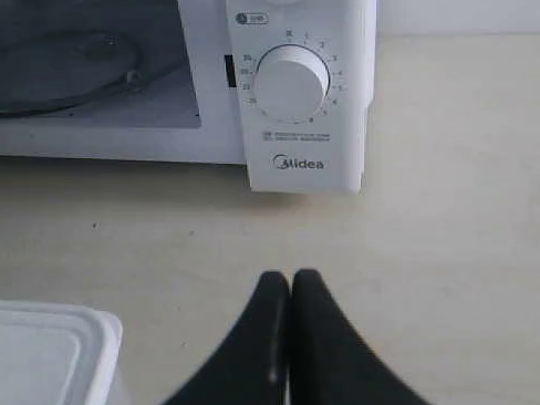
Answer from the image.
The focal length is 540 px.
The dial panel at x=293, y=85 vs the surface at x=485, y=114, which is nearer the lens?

It's the dial panel at x=293, y=85.

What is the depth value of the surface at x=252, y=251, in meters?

Approximately 0.382 m.

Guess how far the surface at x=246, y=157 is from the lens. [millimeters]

Somewhere near 381 mm.

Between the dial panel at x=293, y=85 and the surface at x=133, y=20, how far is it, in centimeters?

Around 33.1 cm, point to point.

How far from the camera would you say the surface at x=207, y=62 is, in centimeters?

I'd say 37.4 cm.

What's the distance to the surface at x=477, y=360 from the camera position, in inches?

Maybe 11.9 in.

